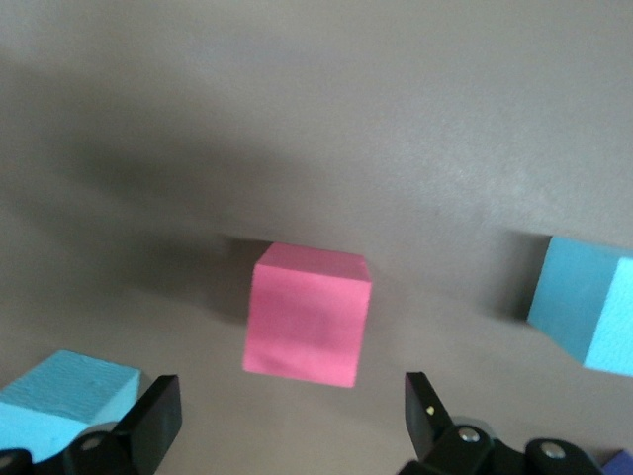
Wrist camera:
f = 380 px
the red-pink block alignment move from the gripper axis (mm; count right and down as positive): (6, -16)
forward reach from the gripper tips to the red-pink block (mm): 36
